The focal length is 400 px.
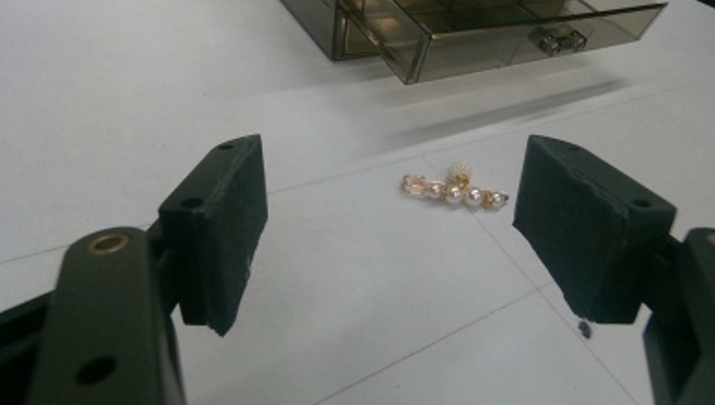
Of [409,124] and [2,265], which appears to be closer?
[2,265]

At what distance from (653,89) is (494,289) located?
0.274m

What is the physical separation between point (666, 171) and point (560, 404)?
0.187 m

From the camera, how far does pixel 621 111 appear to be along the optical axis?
290mm

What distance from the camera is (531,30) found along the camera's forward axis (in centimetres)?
23.1

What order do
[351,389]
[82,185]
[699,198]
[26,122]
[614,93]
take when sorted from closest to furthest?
[351,389] < [82,185] < [26,122] < [699,198] < [614,93]

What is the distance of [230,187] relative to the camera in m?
0.086

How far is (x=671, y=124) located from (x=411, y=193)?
23.0 centimetres

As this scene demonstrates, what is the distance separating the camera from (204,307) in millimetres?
82

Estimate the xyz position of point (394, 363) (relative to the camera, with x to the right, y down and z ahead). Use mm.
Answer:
(13, 57, 142)

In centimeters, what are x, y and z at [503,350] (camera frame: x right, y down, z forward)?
(5.6, 5.7, 15.1)

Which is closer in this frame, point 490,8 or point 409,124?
point 409,124

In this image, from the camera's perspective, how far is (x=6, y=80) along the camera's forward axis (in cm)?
21.5

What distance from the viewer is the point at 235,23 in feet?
0.980

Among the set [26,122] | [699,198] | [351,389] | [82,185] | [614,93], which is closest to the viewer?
[351,389]

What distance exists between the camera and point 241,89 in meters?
0.242

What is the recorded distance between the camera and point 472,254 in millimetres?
181

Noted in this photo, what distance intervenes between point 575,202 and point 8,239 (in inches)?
7.56

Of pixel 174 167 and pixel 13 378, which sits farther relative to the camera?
pixel 174 167

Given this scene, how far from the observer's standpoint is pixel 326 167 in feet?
0.675

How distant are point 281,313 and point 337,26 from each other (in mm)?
193

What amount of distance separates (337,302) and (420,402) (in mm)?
46

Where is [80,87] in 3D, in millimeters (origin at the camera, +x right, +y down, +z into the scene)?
(-151, -62, 220)
